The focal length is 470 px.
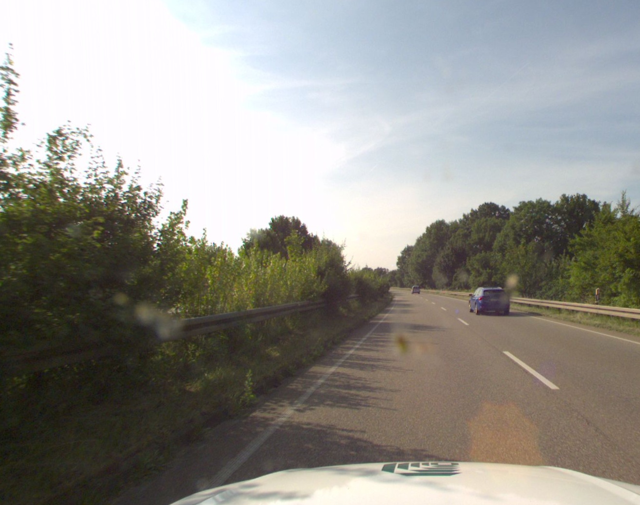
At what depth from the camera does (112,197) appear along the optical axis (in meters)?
5.96

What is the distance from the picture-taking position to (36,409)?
4549mm

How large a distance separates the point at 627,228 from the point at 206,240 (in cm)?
1834

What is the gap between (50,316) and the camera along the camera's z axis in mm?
4447

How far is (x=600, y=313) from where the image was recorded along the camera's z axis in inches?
642

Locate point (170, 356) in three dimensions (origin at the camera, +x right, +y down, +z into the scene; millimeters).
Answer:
(-2019, 1474, 7111)

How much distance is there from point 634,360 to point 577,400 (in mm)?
3831

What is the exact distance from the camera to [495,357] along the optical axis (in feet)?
30.5

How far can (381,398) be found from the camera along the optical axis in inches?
249

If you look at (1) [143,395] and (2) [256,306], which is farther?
(2) [256,306]

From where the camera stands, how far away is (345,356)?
10307mm

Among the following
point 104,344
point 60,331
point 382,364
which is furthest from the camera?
point 382,364

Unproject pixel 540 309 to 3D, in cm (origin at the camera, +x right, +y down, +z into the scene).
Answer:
(1213, 307, 2387)

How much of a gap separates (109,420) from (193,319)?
114 inches

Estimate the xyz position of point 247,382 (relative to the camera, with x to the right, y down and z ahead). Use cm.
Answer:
(-97, 185, 696)

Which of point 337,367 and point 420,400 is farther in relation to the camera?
point 337,367

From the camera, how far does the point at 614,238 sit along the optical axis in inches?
801

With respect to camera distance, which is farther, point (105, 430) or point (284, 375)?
point (284, 375)

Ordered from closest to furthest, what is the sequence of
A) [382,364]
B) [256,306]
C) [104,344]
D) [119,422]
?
[119,422] → [104,344] → [382,364] → [256,306]

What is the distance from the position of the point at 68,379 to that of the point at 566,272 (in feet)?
127

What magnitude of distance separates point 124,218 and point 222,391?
95.3 inches

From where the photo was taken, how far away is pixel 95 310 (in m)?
4.65

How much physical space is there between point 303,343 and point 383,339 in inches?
126
